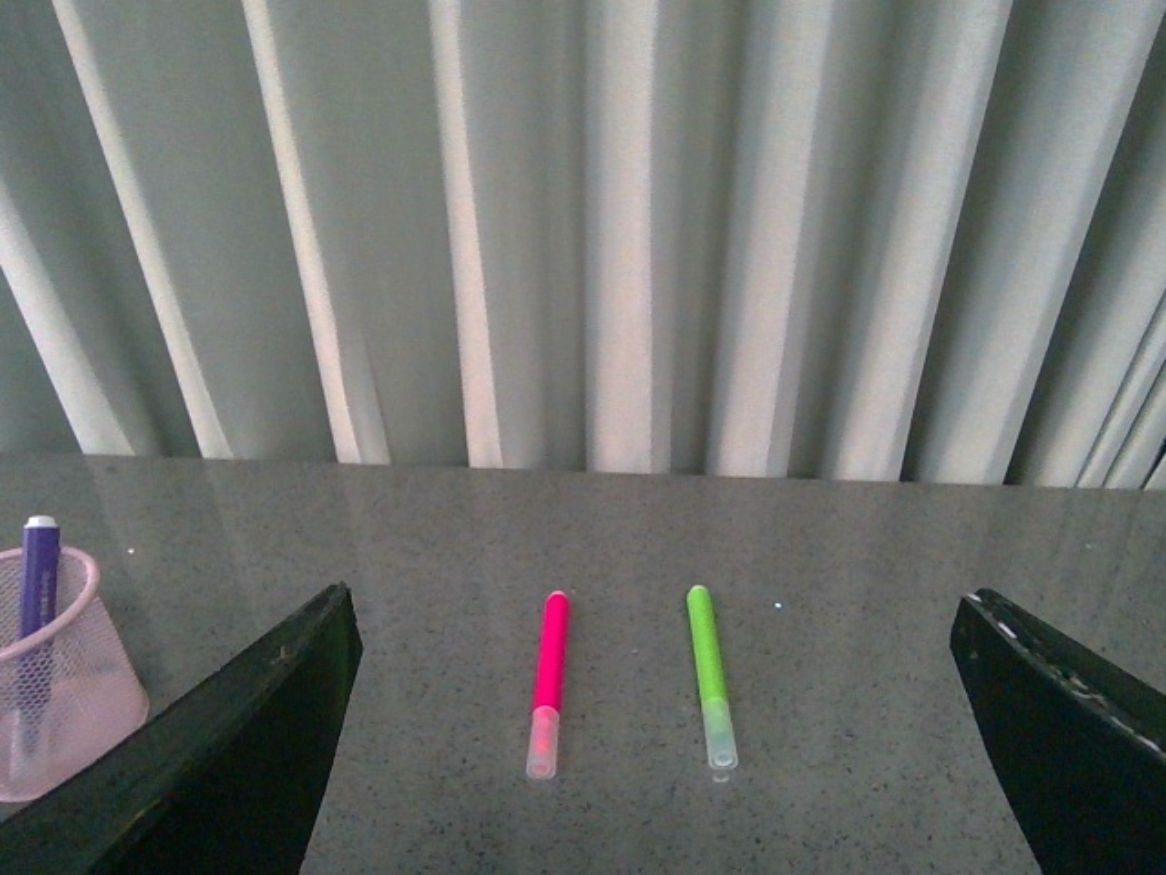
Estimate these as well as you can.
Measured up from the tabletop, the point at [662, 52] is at 0.34 m.
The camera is 0.34 m above the tabletop.
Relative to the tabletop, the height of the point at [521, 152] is 0.27 m.
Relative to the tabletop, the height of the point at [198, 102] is 0.31 m.
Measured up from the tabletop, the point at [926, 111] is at 0.30 m.
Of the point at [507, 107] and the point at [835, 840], the point at [835, 840] is lower.
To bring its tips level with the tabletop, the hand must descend 0.27 m.
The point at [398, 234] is 0.21 m above the tabletop.
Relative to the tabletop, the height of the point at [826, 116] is 0.30 m.
